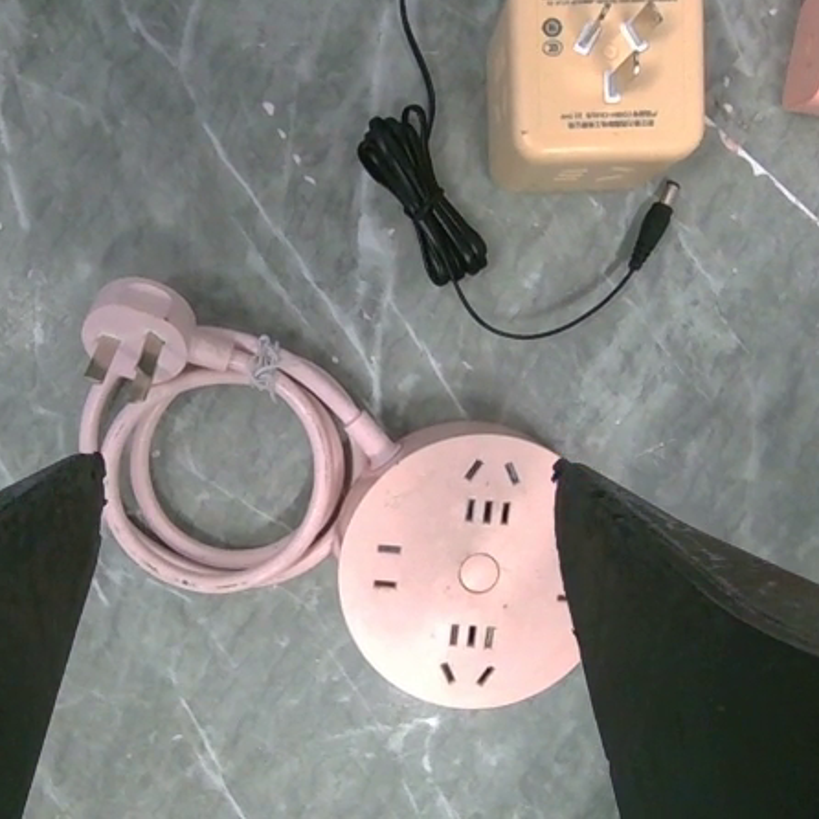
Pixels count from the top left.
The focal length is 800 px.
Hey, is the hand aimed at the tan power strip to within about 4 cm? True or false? False.
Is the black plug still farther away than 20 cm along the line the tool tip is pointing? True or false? False.
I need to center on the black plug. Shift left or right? right
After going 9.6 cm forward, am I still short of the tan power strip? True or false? True.
